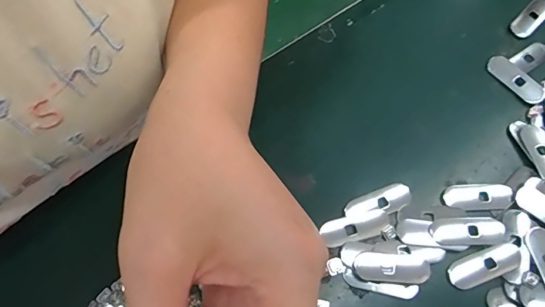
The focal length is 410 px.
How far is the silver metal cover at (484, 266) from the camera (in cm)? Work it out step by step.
Opposite edges: (449, 280), (519, 249)
True size ≈ 5.2 cm
Size in the image = √((519 - 449)² + (280 - 249)²) = 77 px
Distance = focal length × true size / size in the image = 410 × 5.2 / 77 = 27.7 cm
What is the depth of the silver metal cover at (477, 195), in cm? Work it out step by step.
Opposite edges: (442, 197), (512, 197)
True size ≈ 5.1 cm
Size in the image = 512 - 442 = 70 px
Distance = focal length × true size / size in the image = 410 × 5.1 / 70 = 29.9 cm
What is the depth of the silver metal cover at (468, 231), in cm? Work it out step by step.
Opposite edges: (430, 231), (505, 231)
True size ≈ 5.3 cm
Size in the image = 505 - 430 = 75 px
Distance = focal length × true size / size in the image = 410 × 5.3 / 75 = 29.0 cm
